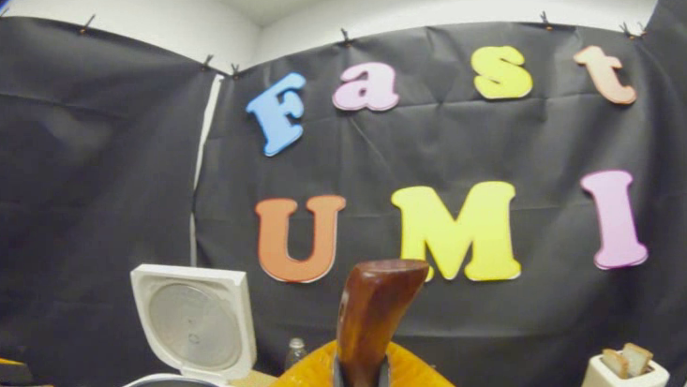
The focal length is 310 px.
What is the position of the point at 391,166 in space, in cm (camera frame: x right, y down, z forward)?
(14.4, -9.5, 90.2)

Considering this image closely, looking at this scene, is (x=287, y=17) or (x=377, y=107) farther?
(x=287, y=17)

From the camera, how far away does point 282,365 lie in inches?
31.05

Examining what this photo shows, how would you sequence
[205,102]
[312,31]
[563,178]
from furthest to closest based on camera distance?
[312,31] → [205,102] → [563,178]

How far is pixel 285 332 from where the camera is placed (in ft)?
2.710

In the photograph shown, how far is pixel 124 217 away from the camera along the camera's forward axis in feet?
2.891

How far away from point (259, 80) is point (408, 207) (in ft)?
3.045

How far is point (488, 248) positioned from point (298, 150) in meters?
0.716

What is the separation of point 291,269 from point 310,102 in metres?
0.694

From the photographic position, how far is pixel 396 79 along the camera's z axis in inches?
39.04

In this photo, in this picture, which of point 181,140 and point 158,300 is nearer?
point 158,300

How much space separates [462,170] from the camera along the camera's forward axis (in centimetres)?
81.9

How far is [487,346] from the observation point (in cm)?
62.1

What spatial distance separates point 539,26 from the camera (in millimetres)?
829

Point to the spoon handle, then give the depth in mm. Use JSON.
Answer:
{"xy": [374, 307], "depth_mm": 94}

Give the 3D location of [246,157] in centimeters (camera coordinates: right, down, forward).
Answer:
(-37.0, -16.0, 109.8)

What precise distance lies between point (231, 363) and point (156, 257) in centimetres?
72.3

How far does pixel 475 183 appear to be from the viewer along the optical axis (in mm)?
792
